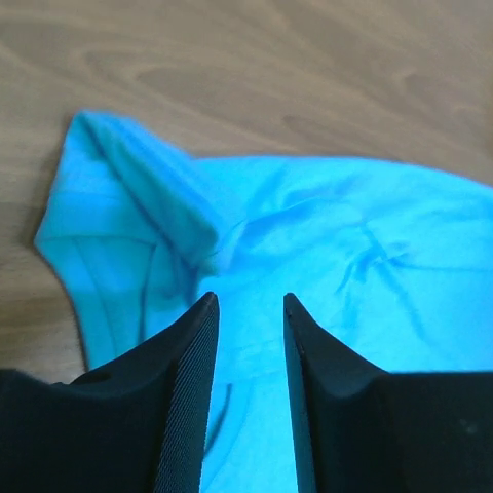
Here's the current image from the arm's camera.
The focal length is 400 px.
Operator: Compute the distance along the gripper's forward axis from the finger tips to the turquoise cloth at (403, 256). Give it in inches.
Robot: 5.5 inches
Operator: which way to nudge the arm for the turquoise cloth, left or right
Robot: right
